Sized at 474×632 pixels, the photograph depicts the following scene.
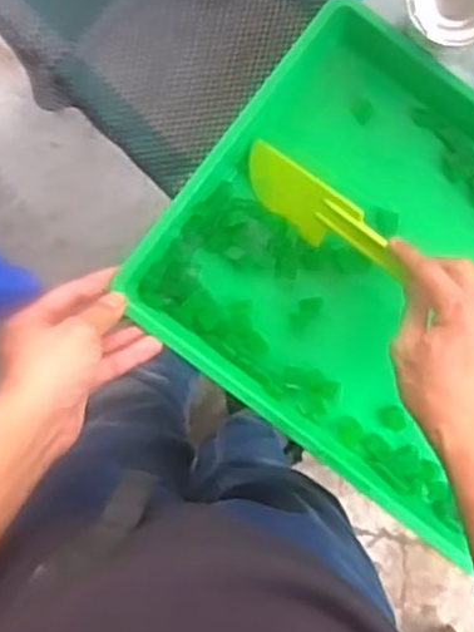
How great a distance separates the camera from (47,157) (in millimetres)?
1330

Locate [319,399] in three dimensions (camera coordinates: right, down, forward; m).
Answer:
(0.067, 0.066, 0.674)

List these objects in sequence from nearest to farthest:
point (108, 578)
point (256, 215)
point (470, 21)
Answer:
point (108, 578) → point (470, 21) → point (256, 215)

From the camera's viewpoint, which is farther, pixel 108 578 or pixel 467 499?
pixel 467 499

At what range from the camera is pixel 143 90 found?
674mm

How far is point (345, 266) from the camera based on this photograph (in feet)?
2.202

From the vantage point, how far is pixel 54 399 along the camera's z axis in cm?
52.4

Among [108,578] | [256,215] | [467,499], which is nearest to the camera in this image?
[108,578]

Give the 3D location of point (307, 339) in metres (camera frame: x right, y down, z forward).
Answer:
(0.058, 0.018, 0.674)

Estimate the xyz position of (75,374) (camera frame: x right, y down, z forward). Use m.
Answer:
(-0.102, 0.036, 0.537)

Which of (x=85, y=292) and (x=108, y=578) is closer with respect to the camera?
(x=108, y=578)

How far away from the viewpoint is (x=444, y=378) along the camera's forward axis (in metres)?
0.544

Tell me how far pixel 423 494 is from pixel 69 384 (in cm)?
31.1

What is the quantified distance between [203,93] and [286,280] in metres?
0.172

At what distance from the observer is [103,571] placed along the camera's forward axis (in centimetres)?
43.0

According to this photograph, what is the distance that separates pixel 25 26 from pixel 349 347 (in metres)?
0.372

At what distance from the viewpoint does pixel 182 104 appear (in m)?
0.678

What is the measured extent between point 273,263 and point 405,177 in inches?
5.21

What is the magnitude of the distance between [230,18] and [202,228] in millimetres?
182

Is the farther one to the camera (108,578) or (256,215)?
(256,215)

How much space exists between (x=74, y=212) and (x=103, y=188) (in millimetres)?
67

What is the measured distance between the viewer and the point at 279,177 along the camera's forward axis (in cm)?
64.7

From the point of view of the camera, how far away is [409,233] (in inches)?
26.51
